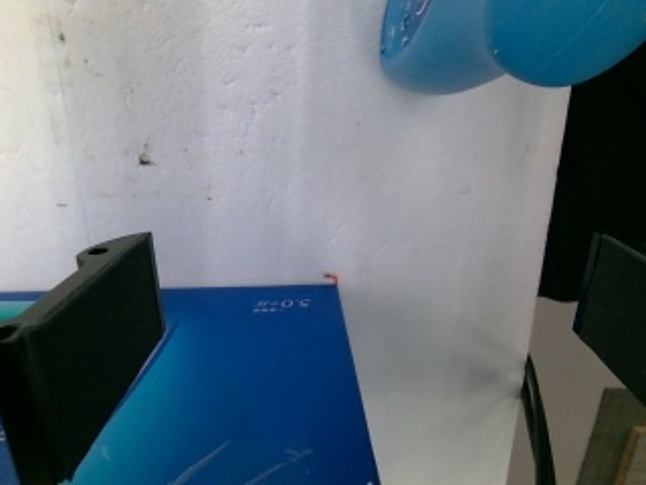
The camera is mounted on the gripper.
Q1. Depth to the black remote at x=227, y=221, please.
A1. I don't see any black remote in this image.

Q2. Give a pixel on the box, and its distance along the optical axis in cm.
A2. x=255, y=395, 18.2 cm

